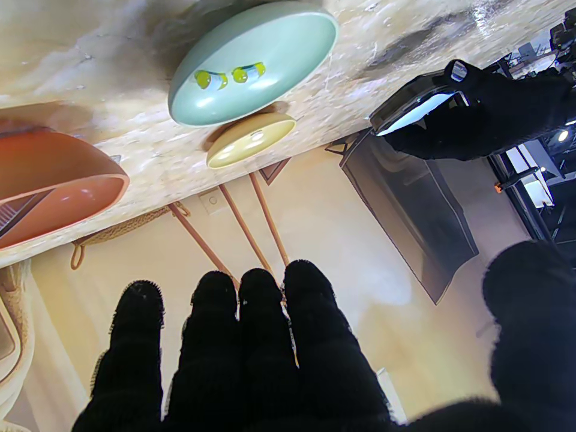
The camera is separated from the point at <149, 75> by 16.5 centimeters.
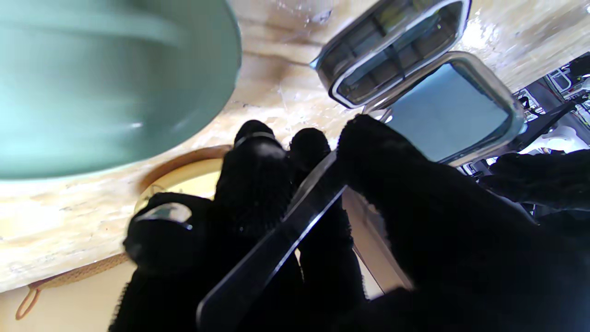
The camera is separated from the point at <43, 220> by 17.4 centimeters.
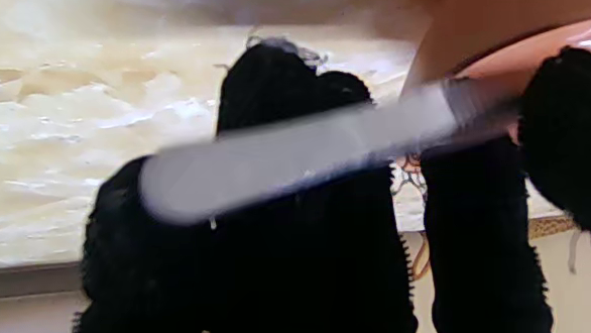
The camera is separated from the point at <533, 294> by 11.5 centimeters.
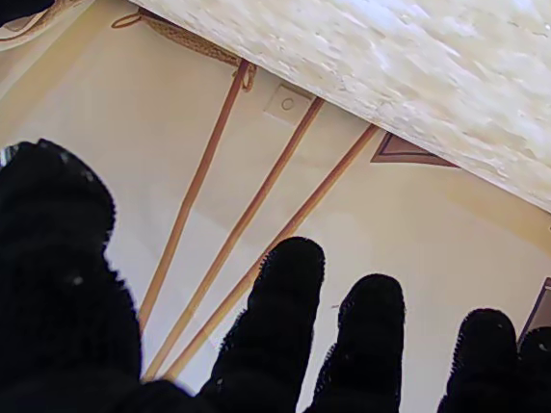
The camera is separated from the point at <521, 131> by 33.2 centimeters.
